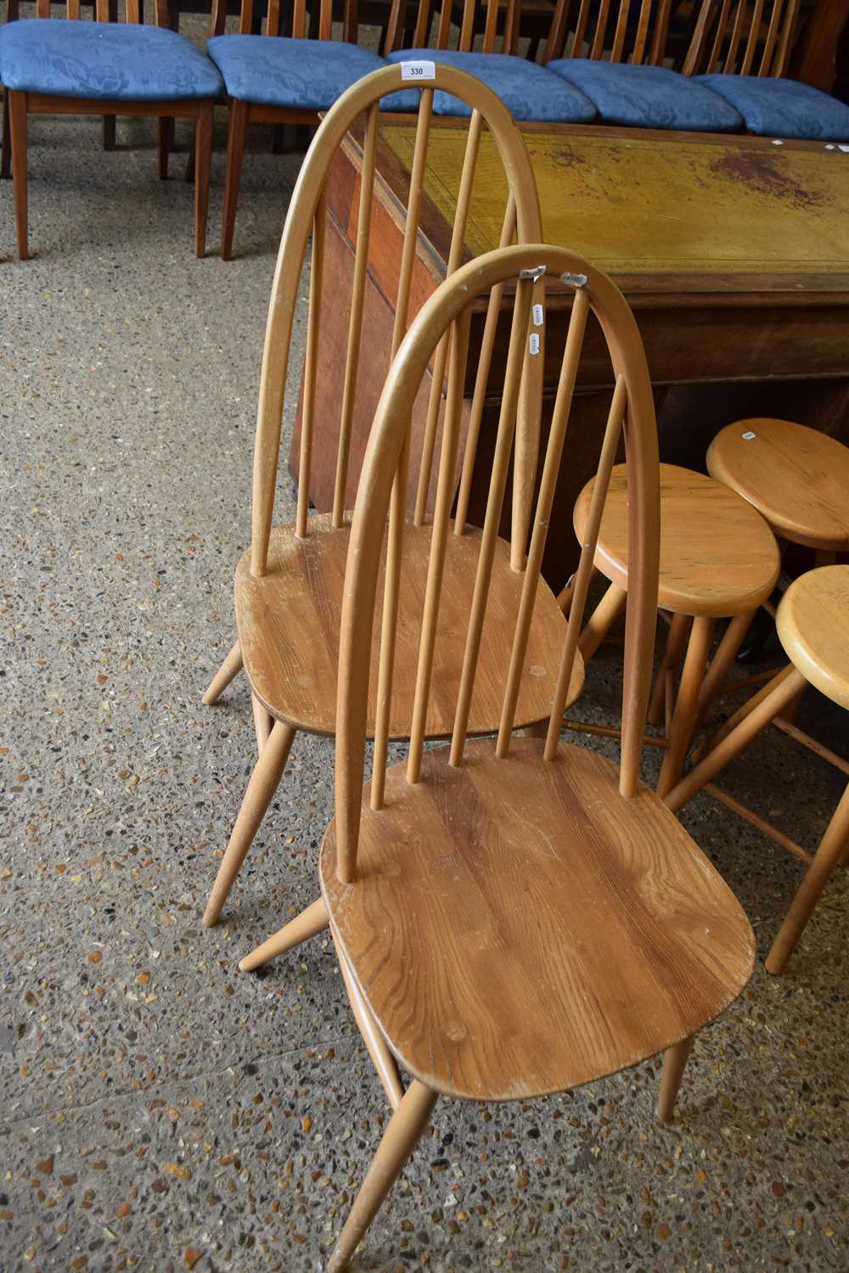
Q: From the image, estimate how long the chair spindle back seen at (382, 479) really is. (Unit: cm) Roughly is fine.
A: Around 58 cm, longest side.
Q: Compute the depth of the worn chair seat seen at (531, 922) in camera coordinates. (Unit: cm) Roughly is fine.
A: About 144 cm from the camera.
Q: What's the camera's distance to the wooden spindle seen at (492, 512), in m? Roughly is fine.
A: I'd estimate 1.42 m.
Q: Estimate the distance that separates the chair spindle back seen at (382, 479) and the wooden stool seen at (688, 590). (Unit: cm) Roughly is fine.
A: Around 63 cm, point to point.
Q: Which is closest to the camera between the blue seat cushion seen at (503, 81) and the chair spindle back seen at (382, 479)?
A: The chair spindle back is closer to the camera.
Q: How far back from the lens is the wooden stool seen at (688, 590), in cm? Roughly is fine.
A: It's 179 cm away.
